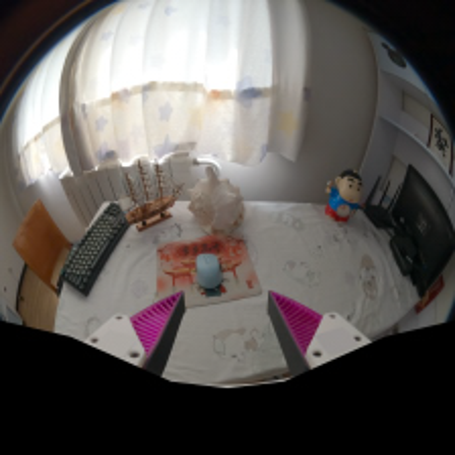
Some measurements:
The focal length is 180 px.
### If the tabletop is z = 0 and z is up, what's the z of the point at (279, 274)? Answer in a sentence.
The point at (279, 274) is 0.0cm above the tabletop.

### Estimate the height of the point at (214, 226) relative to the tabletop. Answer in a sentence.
Relative to the tabletop, the height of the point at (214, 226) is 2.7cm.

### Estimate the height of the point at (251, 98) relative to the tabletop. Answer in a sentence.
Measured up from the tabletop, the point at (251, 98) is at 37.5cm.

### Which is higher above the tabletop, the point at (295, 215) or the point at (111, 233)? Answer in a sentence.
Of the point at (295, 215) and the point at (111, 233), the point at (111, 233) is higher.

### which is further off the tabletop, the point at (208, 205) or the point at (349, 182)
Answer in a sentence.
Of the point at (208, 205) and the point at (349, 182), the point at (349, 182) is higher.

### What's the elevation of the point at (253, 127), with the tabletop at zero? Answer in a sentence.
Measured up from the tabletop, the point at (253, 127) is at 26.6cm.

